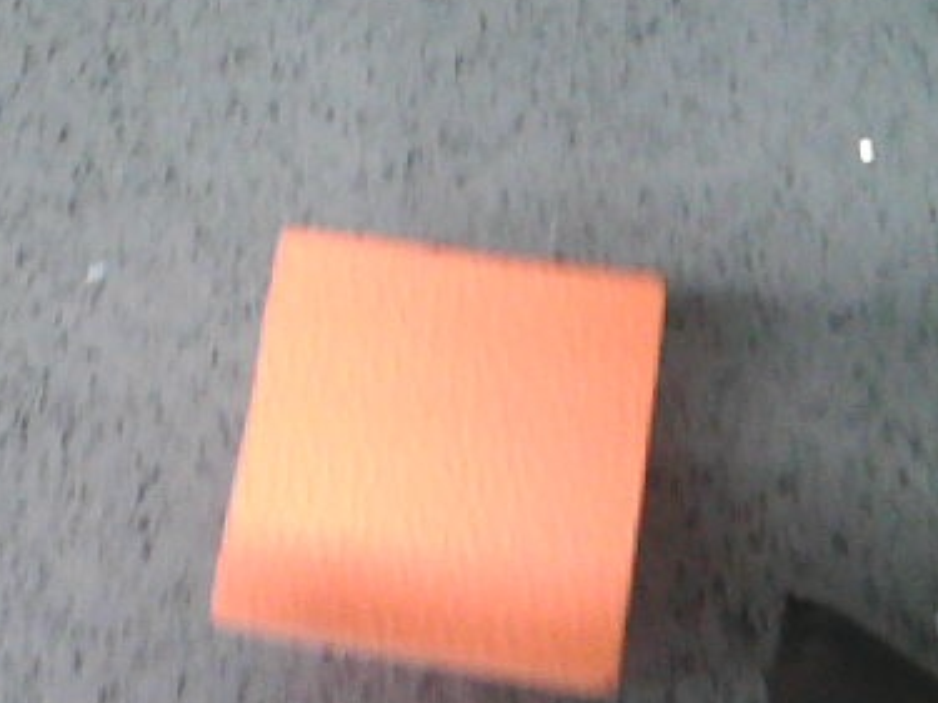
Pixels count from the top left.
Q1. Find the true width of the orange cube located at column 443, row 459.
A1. 59 mm

